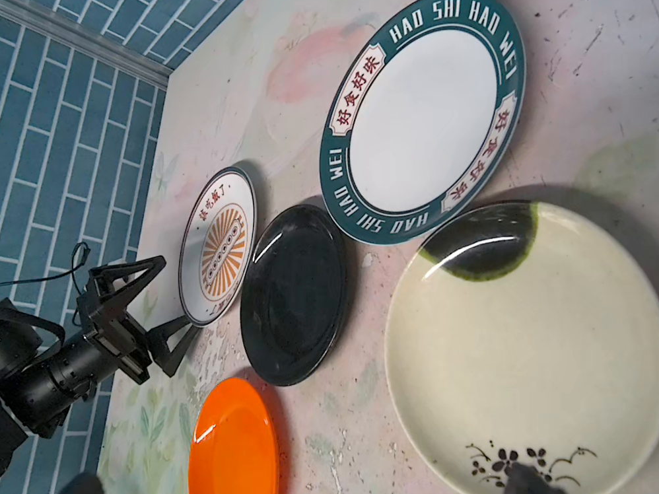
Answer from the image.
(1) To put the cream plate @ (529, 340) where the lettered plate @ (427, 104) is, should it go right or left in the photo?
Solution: left
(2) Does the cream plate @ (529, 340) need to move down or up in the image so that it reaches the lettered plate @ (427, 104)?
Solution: up
